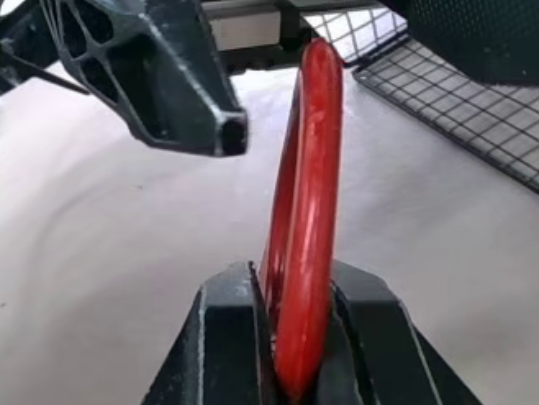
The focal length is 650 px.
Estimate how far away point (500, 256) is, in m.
0.222
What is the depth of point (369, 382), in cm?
6.6
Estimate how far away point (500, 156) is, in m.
0.255
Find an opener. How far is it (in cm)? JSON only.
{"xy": [303, 205], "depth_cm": 6.6}
